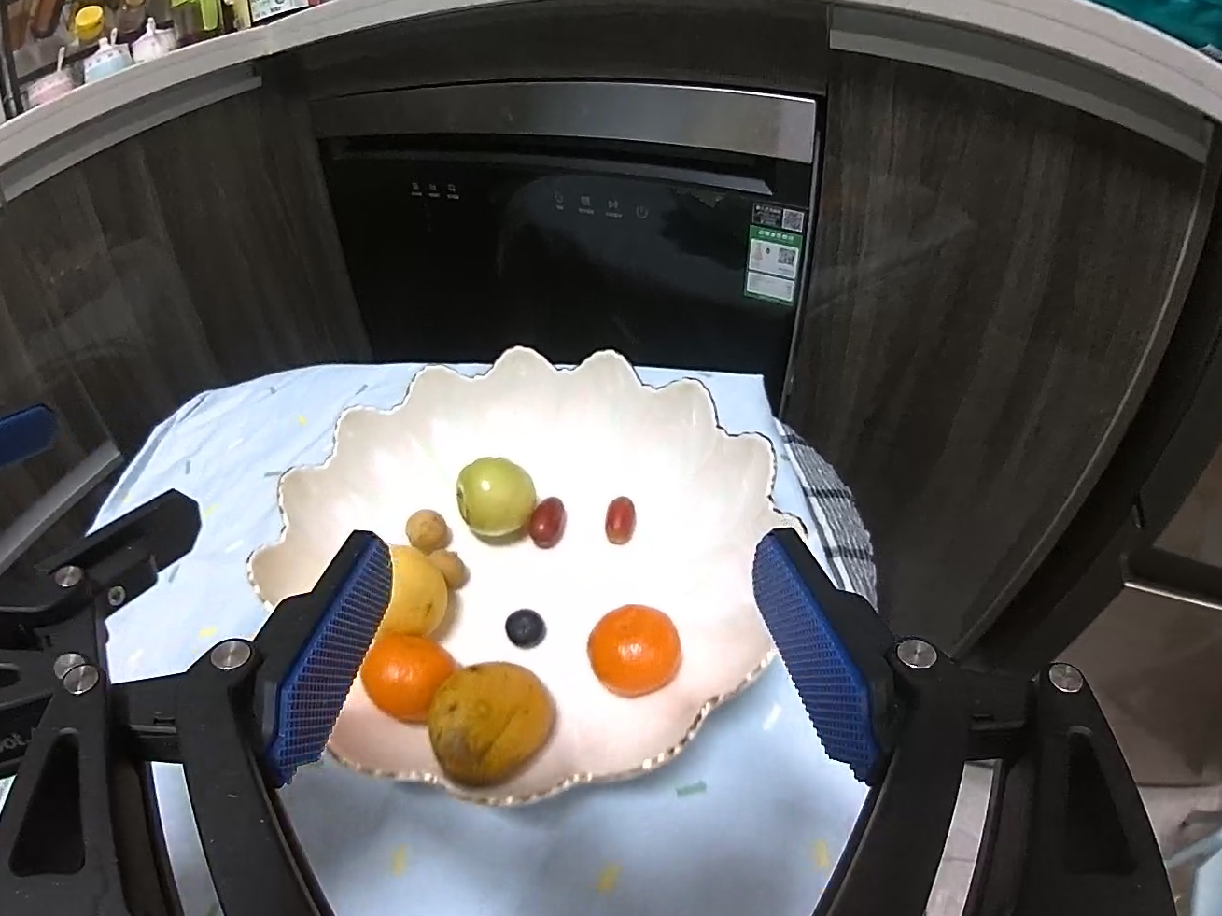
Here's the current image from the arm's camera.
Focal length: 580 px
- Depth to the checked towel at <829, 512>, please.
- roughly 0.341 m
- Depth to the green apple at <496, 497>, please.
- roughly 0.320 m
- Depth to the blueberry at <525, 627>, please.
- roughly 0.278 m
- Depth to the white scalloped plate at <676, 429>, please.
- roughly 0.345 m
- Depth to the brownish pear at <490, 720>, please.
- roughly 0.200 m
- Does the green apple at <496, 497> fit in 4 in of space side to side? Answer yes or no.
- yes
